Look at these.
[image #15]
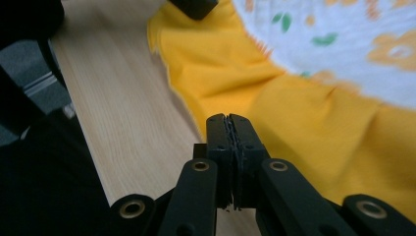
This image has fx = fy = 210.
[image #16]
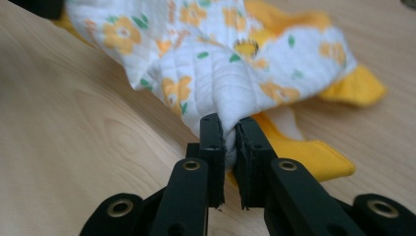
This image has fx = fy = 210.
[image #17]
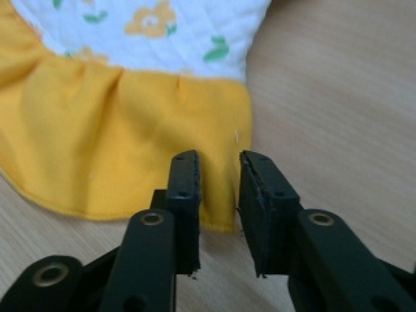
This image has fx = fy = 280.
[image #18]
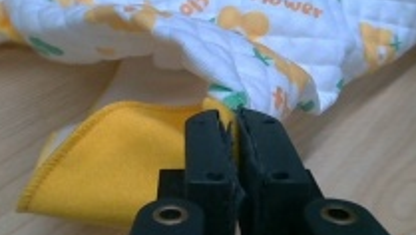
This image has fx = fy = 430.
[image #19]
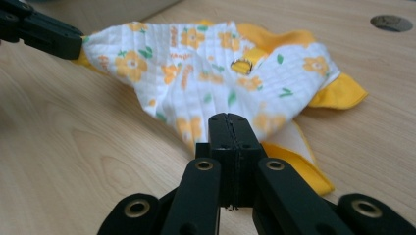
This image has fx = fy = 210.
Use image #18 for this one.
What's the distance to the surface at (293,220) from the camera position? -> approx. 7.9 cm
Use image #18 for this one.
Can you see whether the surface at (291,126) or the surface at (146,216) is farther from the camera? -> the surface at (291,126)
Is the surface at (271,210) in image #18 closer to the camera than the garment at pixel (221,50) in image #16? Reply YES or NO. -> YES
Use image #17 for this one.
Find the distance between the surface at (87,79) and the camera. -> approx. 14.1 cm
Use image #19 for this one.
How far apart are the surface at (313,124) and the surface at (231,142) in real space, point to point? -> approx. 15.0 cm
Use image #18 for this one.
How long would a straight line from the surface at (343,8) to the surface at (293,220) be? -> approx. 15.0 cm
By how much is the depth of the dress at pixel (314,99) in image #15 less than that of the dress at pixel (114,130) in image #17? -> 3.7 cm
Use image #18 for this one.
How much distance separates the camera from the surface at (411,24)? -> approx. 22.1 cm
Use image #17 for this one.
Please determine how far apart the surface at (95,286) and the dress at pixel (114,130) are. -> approx. 8.3 cm
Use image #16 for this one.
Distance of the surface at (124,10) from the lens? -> approx. 16.1 cm
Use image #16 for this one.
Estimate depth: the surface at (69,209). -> approx. 14.5 cm
